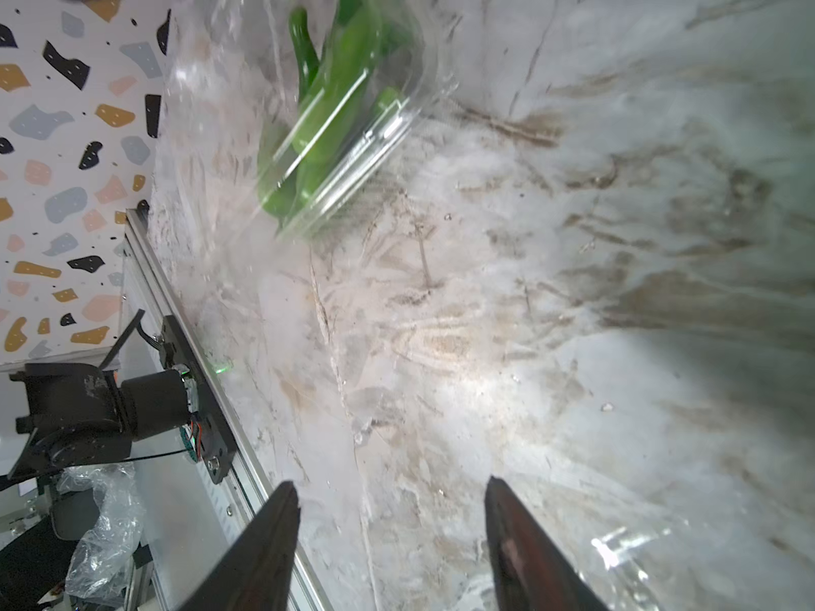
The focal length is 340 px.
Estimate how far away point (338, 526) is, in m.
0.250
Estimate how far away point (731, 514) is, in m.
0.113
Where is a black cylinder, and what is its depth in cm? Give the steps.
Pixel: (156, 397)
Edge pixels: (148, 375), (162, 431)
Span in pixels = √((162 − 148)² + (431 − 375)²) = 58 px
Physical span ≈ 5.8 cm
Depth = focal length × physical span ÷ span in pixels = 340 × 5.8 ÷ 58 = 34.0 cm
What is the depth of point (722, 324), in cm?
11.0
